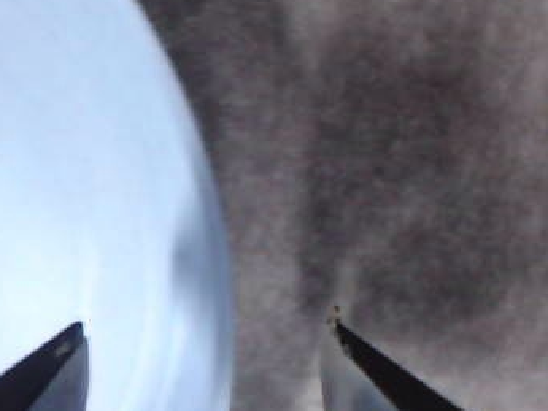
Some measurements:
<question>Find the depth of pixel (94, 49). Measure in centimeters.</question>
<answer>About 14.2 centimeters.</answer>
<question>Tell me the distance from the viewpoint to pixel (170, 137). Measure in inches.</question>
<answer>About 5.6 inches.</answer>
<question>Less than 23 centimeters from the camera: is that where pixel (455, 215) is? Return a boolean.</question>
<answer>True</answer>
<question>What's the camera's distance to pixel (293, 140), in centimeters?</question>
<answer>About 13.9 centimeters.</answer>
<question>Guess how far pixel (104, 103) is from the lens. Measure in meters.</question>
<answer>About 0.144 meters.</answer>
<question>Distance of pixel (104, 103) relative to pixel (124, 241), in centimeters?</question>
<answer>About 2.9 centimeters.</answer>
